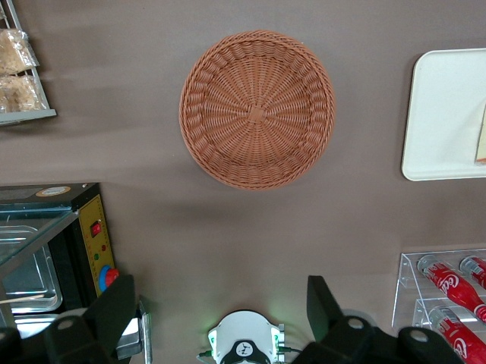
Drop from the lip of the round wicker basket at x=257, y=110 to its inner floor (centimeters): 4.7
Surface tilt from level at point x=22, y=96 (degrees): 7
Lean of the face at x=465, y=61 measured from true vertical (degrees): 89
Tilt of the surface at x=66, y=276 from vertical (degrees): 79
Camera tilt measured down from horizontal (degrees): 72
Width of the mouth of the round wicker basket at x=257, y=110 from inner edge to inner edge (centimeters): 27.5
